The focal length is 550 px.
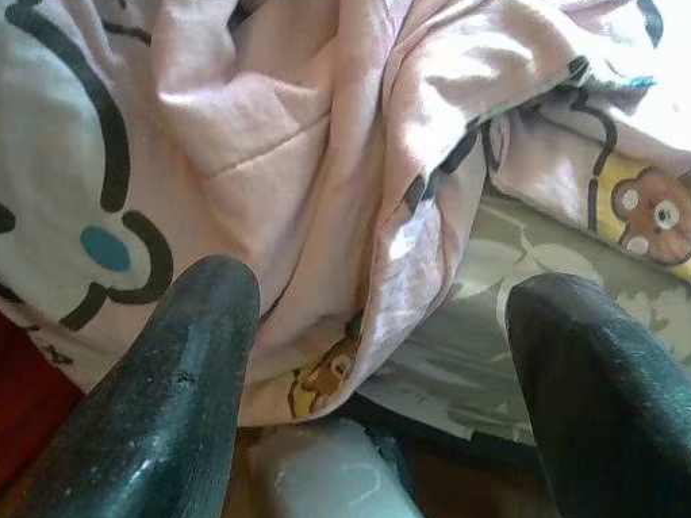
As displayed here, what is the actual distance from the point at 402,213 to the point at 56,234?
17.8 centimetres

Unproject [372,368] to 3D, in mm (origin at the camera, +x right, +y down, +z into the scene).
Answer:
(12, 53, 261)

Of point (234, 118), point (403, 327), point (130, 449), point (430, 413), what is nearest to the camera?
point (130, 449)

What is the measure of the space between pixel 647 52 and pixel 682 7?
0.09 m

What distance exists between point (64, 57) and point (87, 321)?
14.2cm

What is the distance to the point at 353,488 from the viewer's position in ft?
0.79

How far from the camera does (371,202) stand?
221mm

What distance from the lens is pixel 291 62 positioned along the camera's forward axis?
22.2 centimetres

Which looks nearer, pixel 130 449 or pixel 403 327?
pixel 130 449

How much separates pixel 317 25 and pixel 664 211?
0.19 meters

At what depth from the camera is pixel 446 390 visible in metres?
0.39

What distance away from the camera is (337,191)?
0.728ft

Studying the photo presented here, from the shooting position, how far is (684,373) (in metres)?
0.07

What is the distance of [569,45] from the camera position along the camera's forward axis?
22.1cm

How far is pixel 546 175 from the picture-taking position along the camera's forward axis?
0.26m

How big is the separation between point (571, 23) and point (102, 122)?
0.20 meters

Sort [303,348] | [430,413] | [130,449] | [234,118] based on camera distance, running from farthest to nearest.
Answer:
[430,413], [303,348], [234,118], [130,449]

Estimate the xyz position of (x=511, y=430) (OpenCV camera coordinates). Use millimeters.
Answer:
(131, 136, 428)

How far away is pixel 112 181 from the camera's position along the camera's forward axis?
0.24m

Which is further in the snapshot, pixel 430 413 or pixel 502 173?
pixel 430 413

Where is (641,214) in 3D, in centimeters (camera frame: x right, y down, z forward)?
(14.6, -2.2, 26.7)

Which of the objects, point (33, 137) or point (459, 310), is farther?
point (459, 310)

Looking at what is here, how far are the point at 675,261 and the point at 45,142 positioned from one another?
0.30 meters
